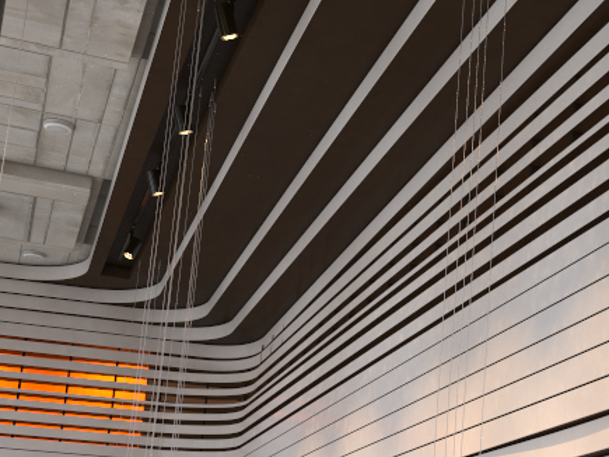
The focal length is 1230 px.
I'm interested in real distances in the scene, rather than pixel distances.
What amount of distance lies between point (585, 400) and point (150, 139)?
614 centimetres

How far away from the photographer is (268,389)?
14.5 metres

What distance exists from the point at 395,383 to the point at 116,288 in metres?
7.54

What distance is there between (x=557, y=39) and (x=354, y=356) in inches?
169

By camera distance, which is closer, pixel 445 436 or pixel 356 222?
pixel 445 436

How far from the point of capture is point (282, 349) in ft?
47.1

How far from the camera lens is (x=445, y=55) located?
8522 mm

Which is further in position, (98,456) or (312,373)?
(98,456)

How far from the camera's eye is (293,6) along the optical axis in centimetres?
888

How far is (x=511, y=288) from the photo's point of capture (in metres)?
7.53

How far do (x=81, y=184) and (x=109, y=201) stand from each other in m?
0.33

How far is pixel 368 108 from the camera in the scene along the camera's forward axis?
9.47 m

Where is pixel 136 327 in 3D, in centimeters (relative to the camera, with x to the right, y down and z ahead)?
(-219, 131, 1648)

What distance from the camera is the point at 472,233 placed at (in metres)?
8.62

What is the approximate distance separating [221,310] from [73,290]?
215 cm

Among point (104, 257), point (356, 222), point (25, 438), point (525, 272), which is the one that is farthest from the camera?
point (25, 438)

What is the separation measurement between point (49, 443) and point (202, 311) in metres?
2.55

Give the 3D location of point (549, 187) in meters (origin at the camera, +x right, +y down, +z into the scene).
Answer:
(1.44, -0.25, 7.24)

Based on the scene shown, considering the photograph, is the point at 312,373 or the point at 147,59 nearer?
the point at 147,59

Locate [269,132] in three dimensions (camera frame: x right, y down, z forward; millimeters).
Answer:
(-281, -789, 10553)

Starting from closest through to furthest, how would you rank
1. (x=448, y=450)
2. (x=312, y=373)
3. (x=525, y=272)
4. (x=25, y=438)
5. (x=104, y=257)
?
1. (x=525, y=272)
2. (x=448, y=450)
3. (x=312, y=373)
4. (x=104, y=257)
5. (x=25, y=438)

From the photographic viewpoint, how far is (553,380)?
21.9ft

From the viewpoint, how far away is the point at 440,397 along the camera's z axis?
844 cm
